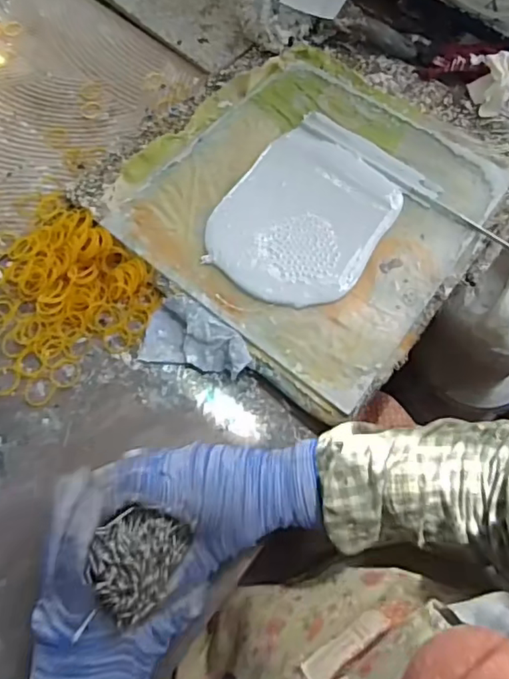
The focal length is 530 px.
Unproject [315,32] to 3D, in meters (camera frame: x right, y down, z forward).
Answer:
(0.088, -0.449, 0.700)

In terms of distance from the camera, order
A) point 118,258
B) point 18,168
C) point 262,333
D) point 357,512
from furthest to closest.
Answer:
point 18,168, point 118,258, point 262,333, point 357,512

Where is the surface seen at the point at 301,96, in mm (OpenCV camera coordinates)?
(63, -331, 669)

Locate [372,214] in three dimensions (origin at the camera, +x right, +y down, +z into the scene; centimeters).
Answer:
(13.6, -14.5, 58.1)

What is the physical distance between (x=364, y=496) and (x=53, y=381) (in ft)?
1.090

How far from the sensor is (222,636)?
0.561 m

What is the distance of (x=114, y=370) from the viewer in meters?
0.584

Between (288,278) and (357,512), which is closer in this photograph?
(357,512)

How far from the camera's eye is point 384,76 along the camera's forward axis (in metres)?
0.675

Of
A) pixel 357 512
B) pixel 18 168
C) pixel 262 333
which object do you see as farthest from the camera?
pixel 18 168

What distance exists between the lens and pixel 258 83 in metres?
0.668

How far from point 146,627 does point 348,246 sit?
1.215 ft

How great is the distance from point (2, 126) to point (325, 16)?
467 millimetres

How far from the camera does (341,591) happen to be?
485 millimetres

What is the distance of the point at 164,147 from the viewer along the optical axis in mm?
649

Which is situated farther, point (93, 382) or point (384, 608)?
point (93, 382)

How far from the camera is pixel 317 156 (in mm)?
610

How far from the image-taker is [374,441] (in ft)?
1.496

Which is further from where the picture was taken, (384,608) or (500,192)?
(500,192)

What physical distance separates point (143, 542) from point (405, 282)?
339mm

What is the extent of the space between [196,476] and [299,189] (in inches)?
12.75

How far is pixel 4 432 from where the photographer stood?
1.882 ft

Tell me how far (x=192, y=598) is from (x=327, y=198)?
0.394 m
